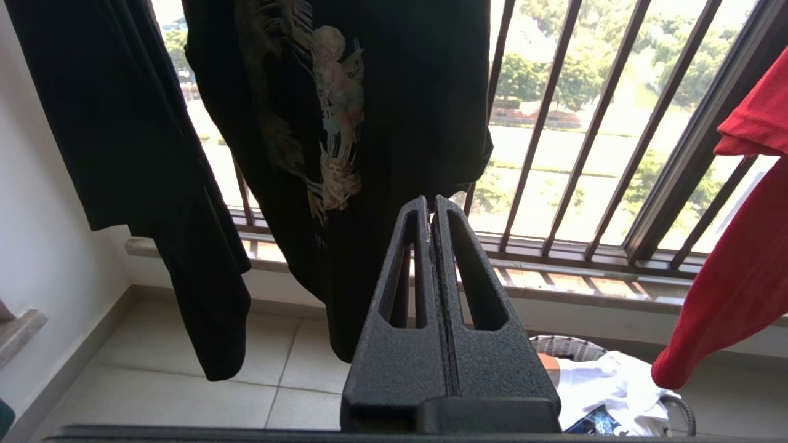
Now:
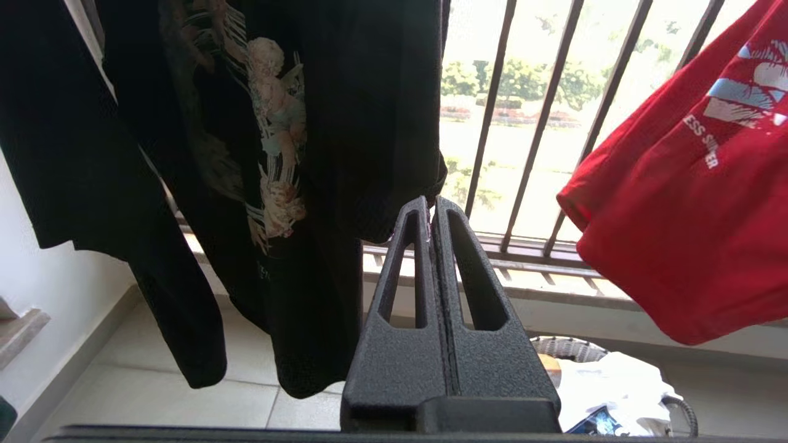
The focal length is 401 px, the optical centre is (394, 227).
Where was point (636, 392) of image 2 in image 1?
[635, 391]
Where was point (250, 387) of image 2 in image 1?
[248, 388]
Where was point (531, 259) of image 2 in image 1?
[530, 259]
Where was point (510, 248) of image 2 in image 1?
[508, 248]
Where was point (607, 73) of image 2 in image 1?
[605, 73]
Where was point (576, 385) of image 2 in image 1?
[575, 384]
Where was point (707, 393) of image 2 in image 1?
[703, 391]
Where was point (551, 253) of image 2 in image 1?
[550, 253]
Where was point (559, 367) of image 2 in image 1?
[558, 366]
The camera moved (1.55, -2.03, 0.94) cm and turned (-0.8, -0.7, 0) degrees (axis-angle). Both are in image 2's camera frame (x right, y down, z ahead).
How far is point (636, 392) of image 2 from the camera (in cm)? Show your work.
Match in image 1: (635, 391)
Lens distortion: small
With the camera's turn undone = (635, 391) rotated by (0.8, 0.7, 0) degrees = (640, 386)
Shift in y = 386 - 392 = -6 px, too small to triangulate
Estimated depth ≈ 85.4 cm
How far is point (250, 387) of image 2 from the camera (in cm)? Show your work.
Match in image 1: (248, 388)
Lens distortion: small
With the camera's turn undone = (248, 388) rotated by (0.8, 0.7, 0) degrees = (254, 381)
Shift in y = 381 - 387 = -6 px, too small to triangulate
Estimated depth ≈ 123.7 cm
